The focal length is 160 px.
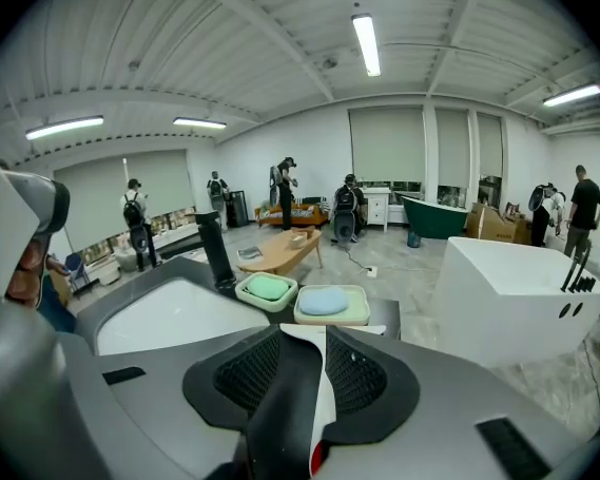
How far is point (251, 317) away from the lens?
259 millimetres

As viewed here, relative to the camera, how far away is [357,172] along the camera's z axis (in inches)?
126.96

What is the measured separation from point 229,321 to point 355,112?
158.08 inches

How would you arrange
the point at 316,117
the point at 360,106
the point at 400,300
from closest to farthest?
the point at 400,300
the point at 360,106
the point at 316,117

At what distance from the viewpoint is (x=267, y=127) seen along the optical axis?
3.560m

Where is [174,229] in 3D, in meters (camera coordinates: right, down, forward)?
(-3.431, -0.331, 3.696)

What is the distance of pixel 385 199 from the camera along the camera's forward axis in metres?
2.584

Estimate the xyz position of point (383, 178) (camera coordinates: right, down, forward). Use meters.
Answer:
(1.746, -1.302, 3.052)

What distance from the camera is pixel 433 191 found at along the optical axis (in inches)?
99.59

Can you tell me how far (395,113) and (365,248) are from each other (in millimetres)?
2852

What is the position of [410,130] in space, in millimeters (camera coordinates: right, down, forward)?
(2186, -2205, 2466)

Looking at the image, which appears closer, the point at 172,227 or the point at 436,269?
the point at 436,269

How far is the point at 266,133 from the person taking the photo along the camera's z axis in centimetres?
362.7

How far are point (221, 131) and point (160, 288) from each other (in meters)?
5.142

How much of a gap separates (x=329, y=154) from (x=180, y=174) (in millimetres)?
3989

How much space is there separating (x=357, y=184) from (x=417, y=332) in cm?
310.3

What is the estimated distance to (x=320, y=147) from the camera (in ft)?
10.863

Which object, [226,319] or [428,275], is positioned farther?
[428,275]

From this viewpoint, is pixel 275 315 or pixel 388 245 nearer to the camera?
pixel 275 315

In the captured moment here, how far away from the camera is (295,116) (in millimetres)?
3234

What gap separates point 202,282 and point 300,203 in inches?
143.53

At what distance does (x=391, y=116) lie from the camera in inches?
99.16

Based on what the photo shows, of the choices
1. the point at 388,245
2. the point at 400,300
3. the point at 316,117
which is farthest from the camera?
the point at 316,117
